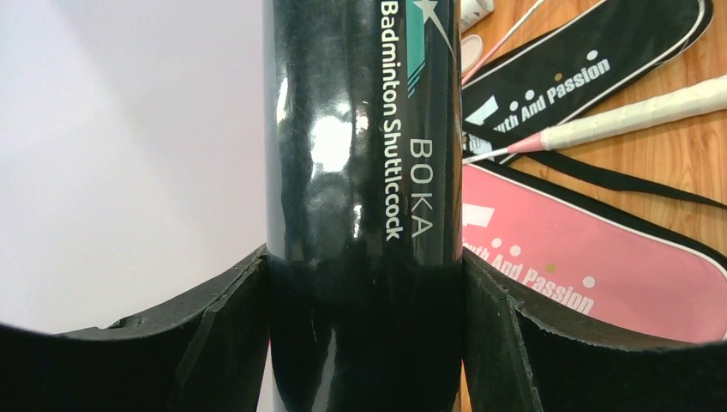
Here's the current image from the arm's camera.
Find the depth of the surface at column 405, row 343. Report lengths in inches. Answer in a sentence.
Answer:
The surface at column 405, row 343 appears at a camera distance of 4.0 in.
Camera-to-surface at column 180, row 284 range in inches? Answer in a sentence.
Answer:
Relative to the camera, the surface at column 180, row 284 sits at a depth of 26.1 in.
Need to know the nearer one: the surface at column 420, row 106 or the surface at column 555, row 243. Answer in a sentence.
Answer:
In this photo, of the surface at column 420, row 106 and the surface at column 555, row 243, the one closer to the camera is the surface at column 420, row 106.
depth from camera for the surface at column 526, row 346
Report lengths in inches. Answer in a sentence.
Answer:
In this image, the depth of the surface at column 526, row 346 is roughly 3.3 in.
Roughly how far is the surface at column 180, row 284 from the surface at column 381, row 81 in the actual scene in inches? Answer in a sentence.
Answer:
A straight line from the surface at column 180, row 284 to the surface at column 381, row 81 would be 26.9 in long.
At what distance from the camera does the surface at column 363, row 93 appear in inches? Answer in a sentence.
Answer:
The surface at column 363, row 93 appears at a camera distance of 3.7 in.
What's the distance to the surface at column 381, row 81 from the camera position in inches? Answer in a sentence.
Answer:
Relative to the camera, the surface at column 381, row 81 sits at a depth of 3.7 in.
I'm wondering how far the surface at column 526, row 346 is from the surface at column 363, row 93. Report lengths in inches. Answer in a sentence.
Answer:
The 3D distance between the surface at column 363, row 93 and the surface at column 526, row 346 comes to 2.8 in.
